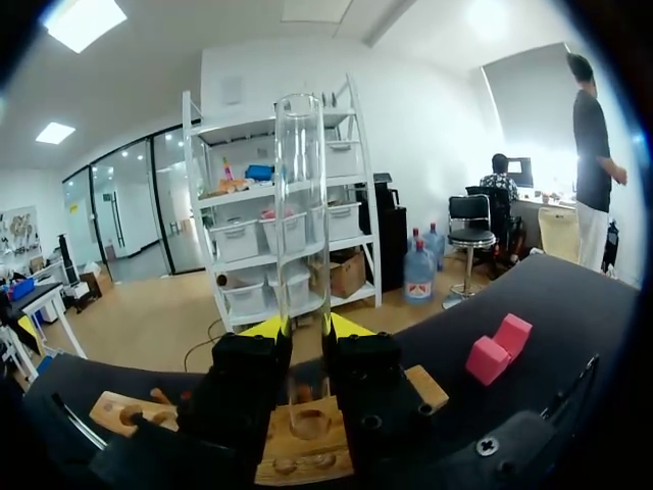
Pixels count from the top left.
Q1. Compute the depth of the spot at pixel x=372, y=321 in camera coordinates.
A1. 141.3 cm

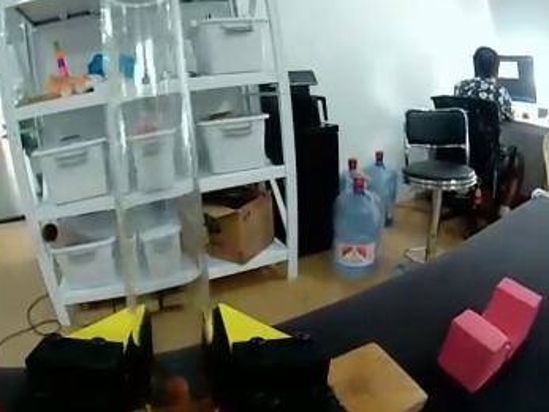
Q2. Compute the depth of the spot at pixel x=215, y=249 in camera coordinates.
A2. 154.4 cm

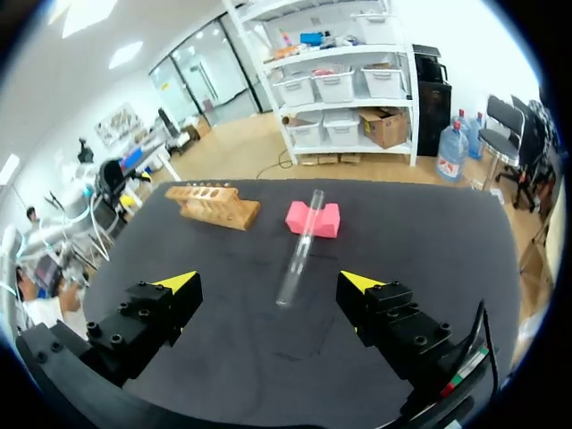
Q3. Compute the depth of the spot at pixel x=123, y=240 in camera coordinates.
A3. 53.4 cm

